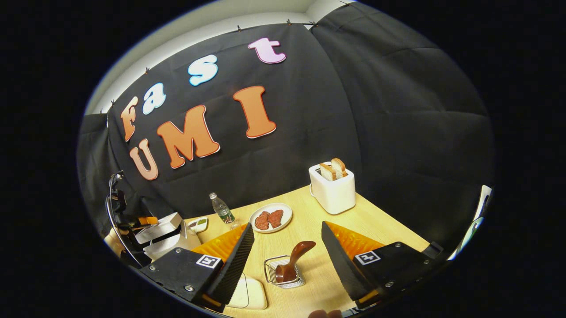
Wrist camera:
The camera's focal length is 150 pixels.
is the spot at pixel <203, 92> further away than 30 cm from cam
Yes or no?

yes

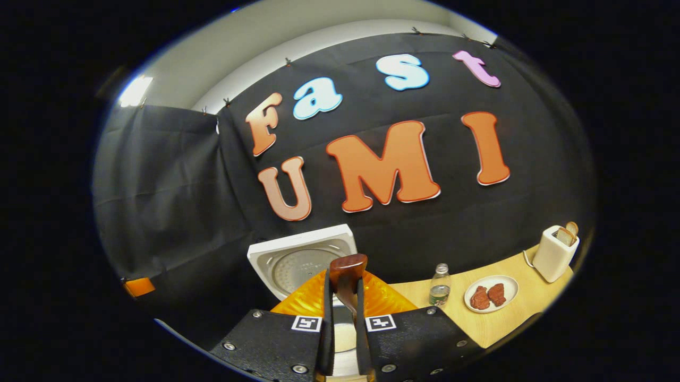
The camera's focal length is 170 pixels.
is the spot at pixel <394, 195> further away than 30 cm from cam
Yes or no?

yes

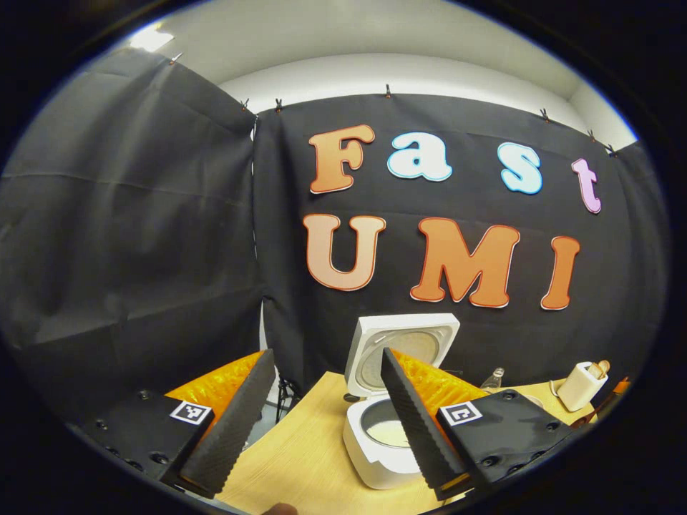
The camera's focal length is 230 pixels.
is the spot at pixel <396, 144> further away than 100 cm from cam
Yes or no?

no

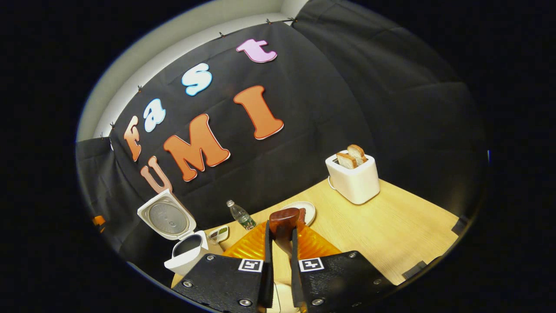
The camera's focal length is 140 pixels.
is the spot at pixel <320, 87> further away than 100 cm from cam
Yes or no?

no

